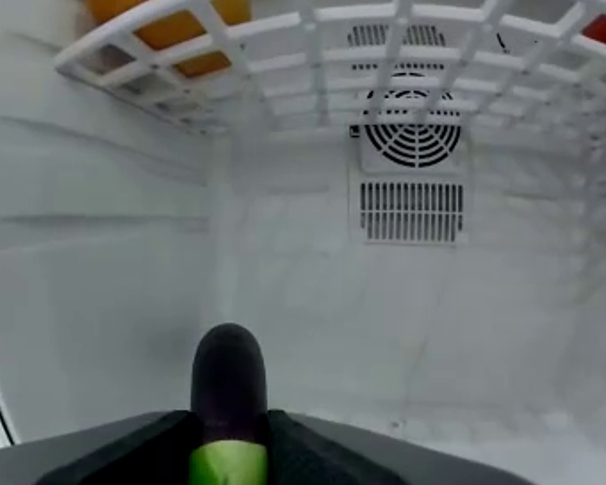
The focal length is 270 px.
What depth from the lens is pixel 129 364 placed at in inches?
4.95

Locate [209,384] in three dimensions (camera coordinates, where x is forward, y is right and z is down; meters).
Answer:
(0.095, -0.036, 0.058)

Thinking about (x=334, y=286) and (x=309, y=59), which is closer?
(x=309, y=59)

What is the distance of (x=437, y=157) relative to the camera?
219mm

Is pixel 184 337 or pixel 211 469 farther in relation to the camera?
pixel 184 337

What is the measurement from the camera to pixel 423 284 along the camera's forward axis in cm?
23.0

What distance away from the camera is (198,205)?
0.205 meters

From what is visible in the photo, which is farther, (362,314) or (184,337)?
(362,314)

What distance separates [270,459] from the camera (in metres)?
0.083

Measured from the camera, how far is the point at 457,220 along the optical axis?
8.82 inches

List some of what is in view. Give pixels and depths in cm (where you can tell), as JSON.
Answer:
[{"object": "dark purple eggplant", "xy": [229, 369], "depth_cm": 10.0}, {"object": "wire shelf", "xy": [371, 0]}]

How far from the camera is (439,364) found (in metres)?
0.230

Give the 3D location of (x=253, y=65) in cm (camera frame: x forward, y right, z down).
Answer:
(11.9, -1.9, -8.6)

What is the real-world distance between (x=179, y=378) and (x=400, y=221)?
0.221 metres

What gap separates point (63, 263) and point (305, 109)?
179 millimetres

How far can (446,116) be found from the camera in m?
0.202

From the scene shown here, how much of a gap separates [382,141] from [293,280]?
0.454 ft

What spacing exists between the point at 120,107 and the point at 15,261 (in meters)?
0.099
